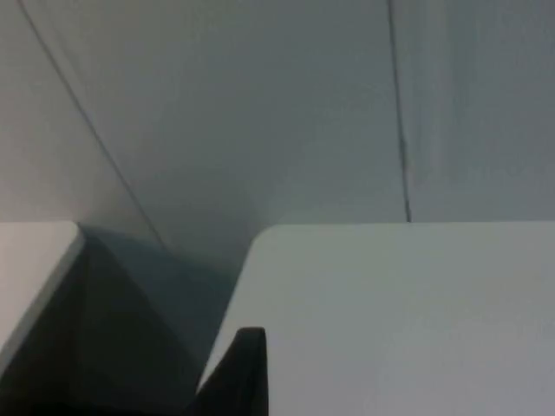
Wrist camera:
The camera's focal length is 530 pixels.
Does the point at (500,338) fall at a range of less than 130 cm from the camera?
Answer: yes
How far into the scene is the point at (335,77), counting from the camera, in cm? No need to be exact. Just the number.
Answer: 56
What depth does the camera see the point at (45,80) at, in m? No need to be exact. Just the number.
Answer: 0.65
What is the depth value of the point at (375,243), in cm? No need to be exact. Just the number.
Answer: 69
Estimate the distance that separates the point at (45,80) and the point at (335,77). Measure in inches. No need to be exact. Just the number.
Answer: 14
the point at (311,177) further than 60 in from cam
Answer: no
